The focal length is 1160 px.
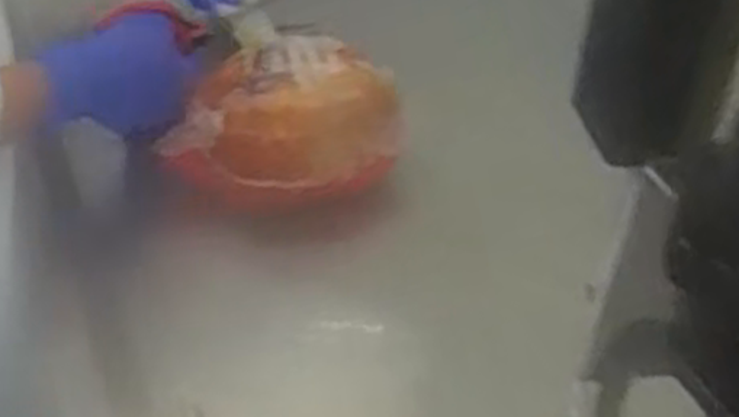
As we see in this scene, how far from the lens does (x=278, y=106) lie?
2.470ft

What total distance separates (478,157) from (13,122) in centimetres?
35.8

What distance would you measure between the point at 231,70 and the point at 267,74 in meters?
0.03

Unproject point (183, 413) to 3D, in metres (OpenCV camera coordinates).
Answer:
(-0.105, 0.114, 0.656)

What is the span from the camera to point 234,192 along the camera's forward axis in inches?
31.27

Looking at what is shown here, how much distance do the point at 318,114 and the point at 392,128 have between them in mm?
52

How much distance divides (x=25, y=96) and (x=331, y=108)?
21.0 centimetres

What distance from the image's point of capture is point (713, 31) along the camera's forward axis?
1.109 feet

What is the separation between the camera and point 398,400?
24.80 inches

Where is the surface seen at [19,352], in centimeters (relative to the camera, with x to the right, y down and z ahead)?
(-24.2, 9.9, 79.8)

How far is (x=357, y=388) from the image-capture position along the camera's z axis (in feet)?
2.10

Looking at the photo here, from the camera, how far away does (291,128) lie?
75.1 cm

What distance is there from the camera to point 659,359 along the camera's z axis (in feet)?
1.38

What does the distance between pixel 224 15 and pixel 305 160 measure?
190 mm

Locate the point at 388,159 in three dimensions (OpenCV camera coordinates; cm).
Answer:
(1.2, -3.3, 77.9)

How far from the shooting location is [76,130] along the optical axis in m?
0.79

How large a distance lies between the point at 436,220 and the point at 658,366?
413 mm

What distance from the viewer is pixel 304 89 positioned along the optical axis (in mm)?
763
